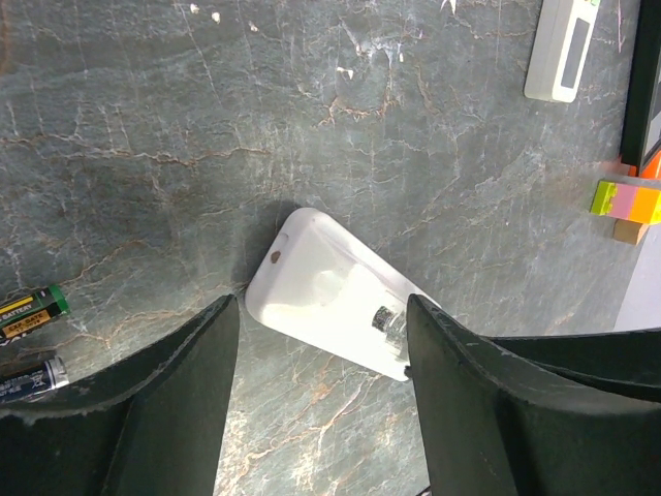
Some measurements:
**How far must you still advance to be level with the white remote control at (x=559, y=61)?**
Close to 16.6 centimetres.

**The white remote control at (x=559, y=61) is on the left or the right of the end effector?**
Right, no doubt.

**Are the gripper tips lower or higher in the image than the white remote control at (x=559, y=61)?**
The gripper tips are lower in the image.

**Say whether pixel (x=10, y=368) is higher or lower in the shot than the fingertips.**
In the shot, pixel (x=10, y=368) appears lower than the fingertips.

